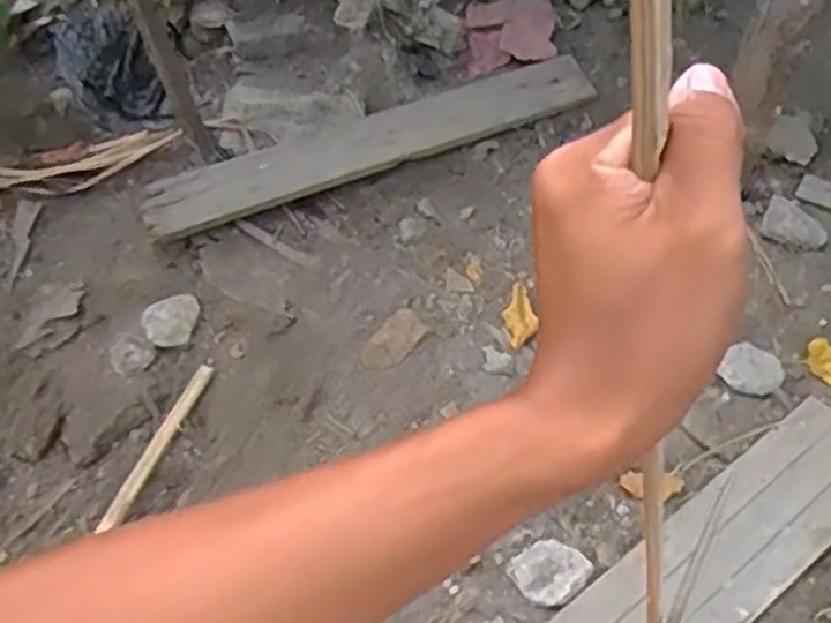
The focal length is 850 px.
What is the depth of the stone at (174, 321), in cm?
96.9
